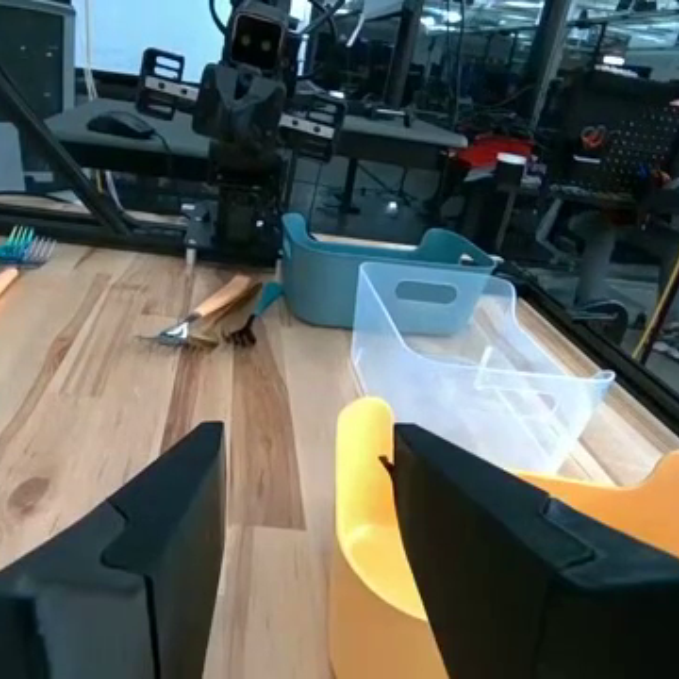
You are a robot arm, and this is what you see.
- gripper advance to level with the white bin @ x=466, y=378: 246 mm
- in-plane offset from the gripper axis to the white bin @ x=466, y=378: Right by 116 mm, down by 99 mm
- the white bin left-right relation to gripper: Right
